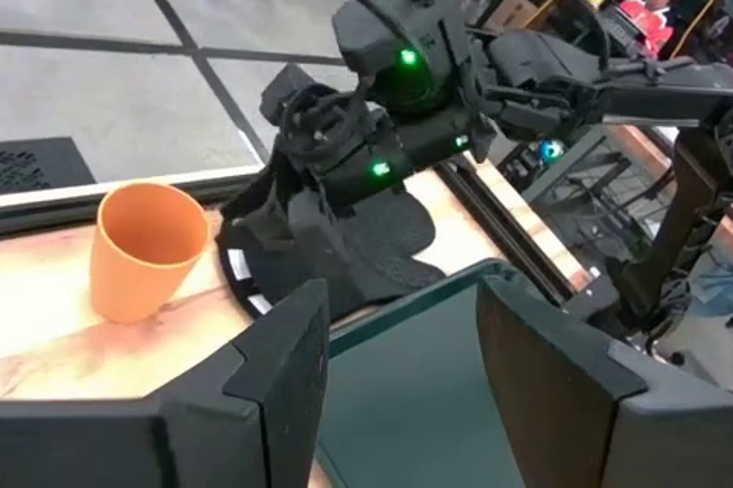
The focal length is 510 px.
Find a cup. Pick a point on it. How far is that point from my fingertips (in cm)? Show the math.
Where the fingertips would meet: at (402, 301), depth ~ 11.0 cm
Cup: at (152, 231), depth ~ 41.0 cm
Forward = object depth - fingertip depth = 41.0 - 11.0 = 30.0 cm
Right of the fingertips ~ -17.6 cm
Down from the fingertips ~ -0.4 cm
Distance = sqrt(forward**2 + right**2 + down**2) = sqrt(30.0**2 + (-17.6)**2 + (-0.4)**2) = 34.8 cm
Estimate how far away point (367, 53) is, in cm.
29.2
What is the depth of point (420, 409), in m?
0.503
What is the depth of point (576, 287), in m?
0.813
